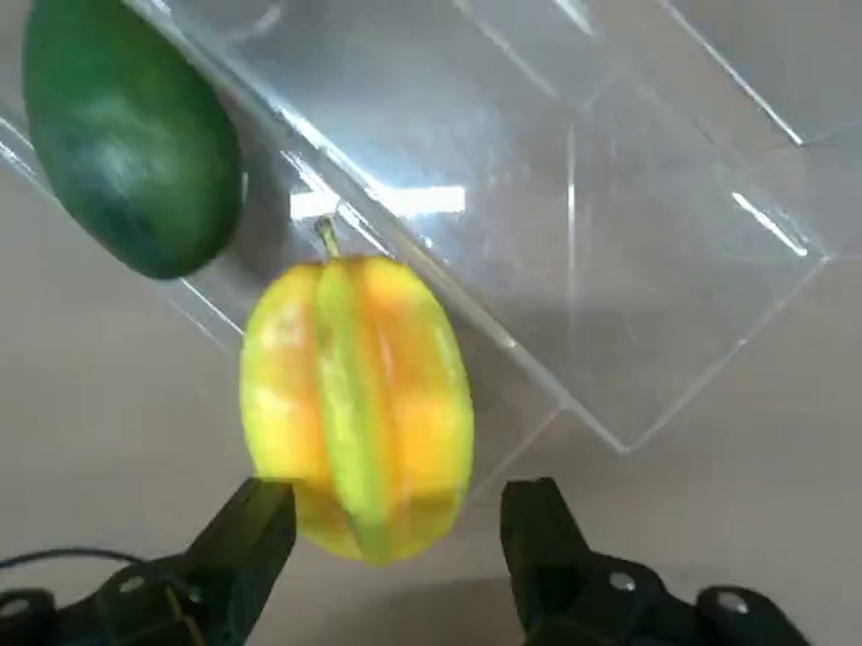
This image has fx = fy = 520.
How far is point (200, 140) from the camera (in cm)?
15.5
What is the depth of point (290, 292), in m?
0.157
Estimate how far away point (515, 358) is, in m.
0.236
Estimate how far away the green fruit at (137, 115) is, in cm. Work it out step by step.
Real size ≈ 5.6 cm
Endpoints: (56, 193), (190, 65)
Apparent size = √((190 - 56)² + (193 - 65)²) = 185 px
Distance = focal length · real size / apparent size = 520 · 5.6 / 185 = 15.7 cm
